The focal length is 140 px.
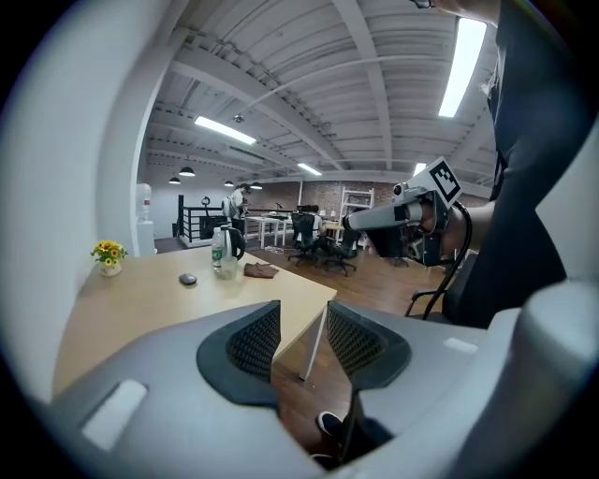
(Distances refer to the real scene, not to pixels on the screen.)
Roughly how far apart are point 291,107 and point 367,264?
3695 mm

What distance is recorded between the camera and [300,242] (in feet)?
8.71

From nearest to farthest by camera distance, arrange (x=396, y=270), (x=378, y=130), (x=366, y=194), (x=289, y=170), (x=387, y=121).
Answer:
(x=387, y=121) → (x=378, y=130) → (x=396, y=270) → (x=366, y=194) → (x=289, y=170)

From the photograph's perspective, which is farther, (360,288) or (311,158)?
(311,158)

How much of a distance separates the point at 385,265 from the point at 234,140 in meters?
5.00

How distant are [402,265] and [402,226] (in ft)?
13.46

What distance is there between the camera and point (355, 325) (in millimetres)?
67

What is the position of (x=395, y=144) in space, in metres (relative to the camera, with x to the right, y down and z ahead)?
(2.227, -2.173, 2.620)

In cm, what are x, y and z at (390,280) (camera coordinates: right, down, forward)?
(175.5, 85.8, 243.2)

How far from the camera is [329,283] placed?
222.2cm

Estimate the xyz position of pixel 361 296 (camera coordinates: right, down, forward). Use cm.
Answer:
(89.3, 87.9, 189.4)

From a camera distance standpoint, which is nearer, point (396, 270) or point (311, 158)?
point (396, 270)

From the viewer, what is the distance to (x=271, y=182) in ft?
18.31

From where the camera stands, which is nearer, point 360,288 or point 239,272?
point 239,272

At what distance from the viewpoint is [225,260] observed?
2.077 ft

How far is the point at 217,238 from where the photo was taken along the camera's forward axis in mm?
648

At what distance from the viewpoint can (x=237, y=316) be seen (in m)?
0.07

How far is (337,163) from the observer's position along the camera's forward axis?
4.04 meters

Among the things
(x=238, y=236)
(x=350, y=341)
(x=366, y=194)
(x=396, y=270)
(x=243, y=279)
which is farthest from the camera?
(x=366, y=194)

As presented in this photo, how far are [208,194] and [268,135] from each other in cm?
356.2

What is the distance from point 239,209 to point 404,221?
3.06 meters

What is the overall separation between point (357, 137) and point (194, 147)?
4807 mm

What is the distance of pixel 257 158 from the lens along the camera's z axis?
435.1cm
